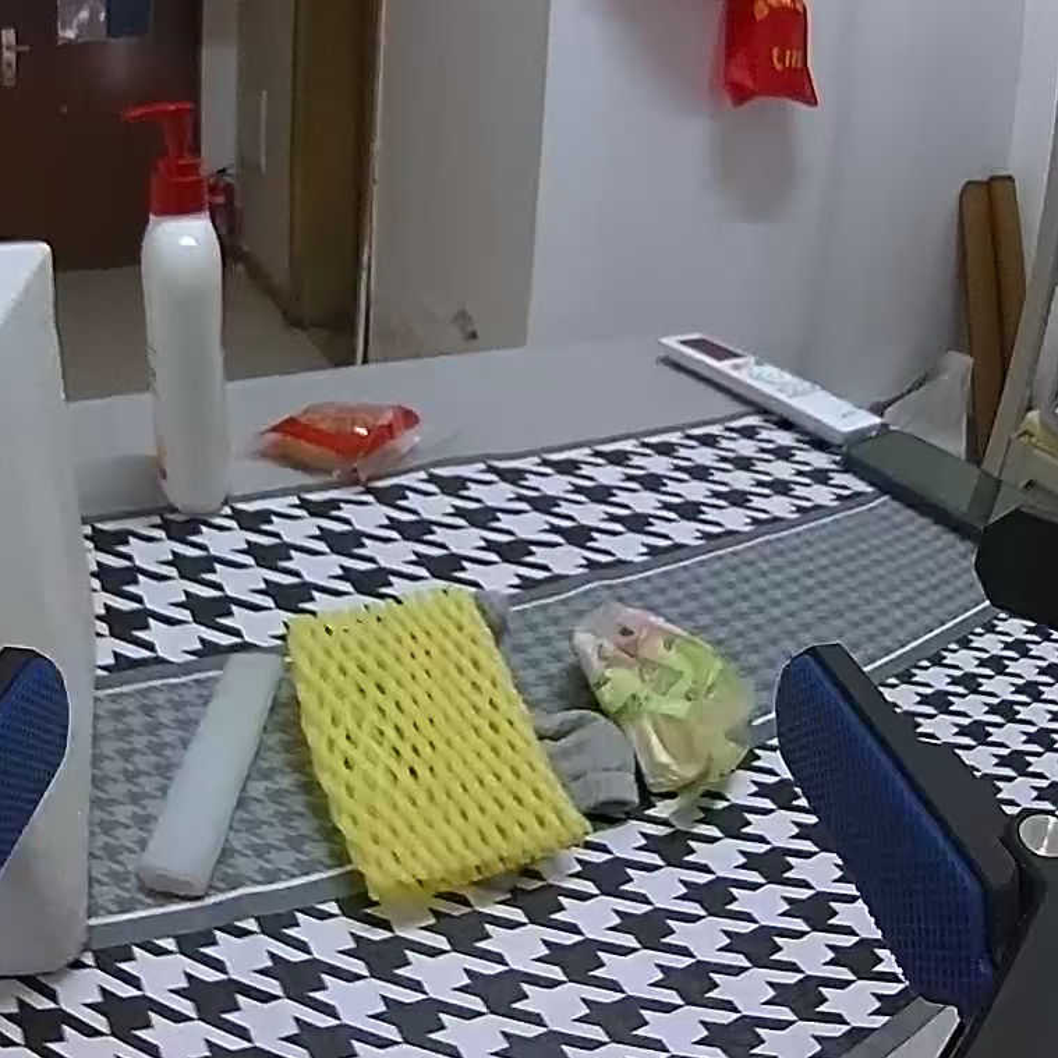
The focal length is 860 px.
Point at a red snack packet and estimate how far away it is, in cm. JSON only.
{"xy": [345, 437], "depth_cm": 46.3}
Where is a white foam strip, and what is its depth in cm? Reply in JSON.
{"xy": [212, 771], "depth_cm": 25.3}
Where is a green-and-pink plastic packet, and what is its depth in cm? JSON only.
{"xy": [661, 690], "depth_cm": 27.3}
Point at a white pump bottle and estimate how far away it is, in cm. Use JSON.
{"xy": [187, 353], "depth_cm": 38.5}
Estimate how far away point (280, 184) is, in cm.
305.2
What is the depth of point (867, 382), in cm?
201.7
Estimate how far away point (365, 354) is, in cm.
237.8
